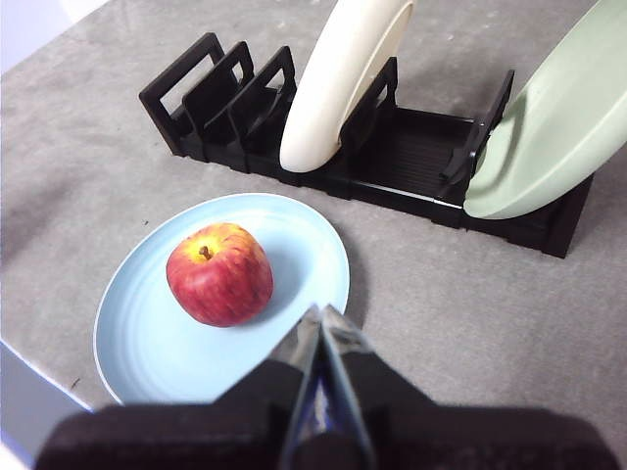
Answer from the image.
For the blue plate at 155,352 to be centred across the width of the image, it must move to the right.
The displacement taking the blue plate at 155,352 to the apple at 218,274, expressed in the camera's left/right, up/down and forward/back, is 0.059 m to the right, 0.064 m up and 0.045 m back.
